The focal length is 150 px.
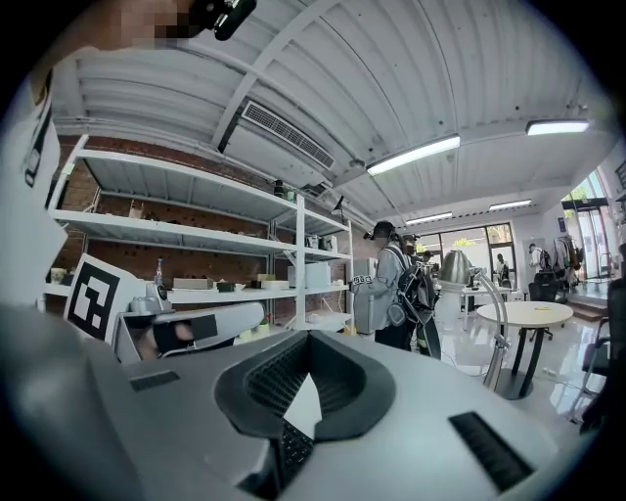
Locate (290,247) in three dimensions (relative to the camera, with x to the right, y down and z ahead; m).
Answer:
(-0.193, -0.067, 1.348)

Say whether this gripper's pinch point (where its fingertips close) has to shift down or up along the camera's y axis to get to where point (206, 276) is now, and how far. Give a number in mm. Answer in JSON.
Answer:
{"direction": "down", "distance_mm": 172}

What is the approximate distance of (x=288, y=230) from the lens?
2128 mm

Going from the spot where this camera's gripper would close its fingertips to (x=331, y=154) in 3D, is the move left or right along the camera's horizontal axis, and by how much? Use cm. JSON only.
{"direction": "right", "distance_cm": 30.6}

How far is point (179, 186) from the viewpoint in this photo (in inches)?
35.60

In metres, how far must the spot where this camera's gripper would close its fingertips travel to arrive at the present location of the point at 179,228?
1.040

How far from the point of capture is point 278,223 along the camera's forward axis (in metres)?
1.909

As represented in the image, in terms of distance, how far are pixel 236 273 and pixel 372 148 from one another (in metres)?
2.459

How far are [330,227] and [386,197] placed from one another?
80.97 inches

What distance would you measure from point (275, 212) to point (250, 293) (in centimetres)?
93.5

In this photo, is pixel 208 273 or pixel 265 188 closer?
pixel 208 273

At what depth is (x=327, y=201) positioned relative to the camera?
2.597 m

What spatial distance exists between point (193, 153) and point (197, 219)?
0.851m

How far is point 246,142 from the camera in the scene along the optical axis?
133.2cm

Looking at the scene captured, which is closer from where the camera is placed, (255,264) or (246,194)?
(246,194)

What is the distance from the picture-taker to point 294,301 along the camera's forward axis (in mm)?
2153

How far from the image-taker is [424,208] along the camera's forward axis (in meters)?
3.068

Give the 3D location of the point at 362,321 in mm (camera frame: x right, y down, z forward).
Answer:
(1017, 1330, 2723)

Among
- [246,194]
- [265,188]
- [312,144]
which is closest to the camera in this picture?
[246,194]

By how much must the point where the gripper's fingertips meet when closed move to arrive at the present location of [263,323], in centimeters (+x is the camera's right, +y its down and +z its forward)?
(-45.1, 61.2, 122.0)

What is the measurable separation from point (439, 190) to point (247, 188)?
373.6cm

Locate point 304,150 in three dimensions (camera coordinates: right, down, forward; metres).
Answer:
(-0.076, -1.238, 1.553)

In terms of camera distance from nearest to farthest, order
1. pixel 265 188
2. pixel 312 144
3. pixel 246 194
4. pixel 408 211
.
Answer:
pixel 246 194 < pixel 312 144 < pixel 265 188 < pixel 408 211

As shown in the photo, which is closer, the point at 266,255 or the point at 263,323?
the point at 263,323

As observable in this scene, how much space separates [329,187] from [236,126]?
161.8 centimetres

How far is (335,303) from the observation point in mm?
2844

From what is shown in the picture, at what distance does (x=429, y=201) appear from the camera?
2964 mm
